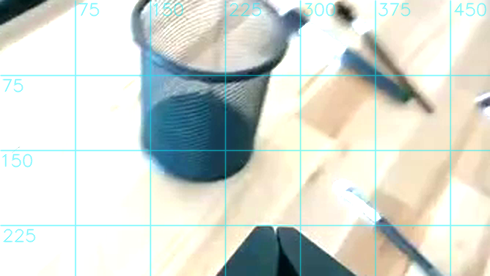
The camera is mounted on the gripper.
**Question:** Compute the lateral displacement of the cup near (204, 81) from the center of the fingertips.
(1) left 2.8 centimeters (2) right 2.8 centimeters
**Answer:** (1) left 2.8 centimeters

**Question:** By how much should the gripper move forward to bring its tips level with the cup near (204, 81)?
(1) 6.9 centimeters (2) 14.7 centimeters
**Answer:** (2) 14.7 centimeters

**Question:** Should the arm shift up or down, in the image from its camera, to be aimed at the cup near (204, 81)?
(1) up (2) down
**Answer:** (1) up

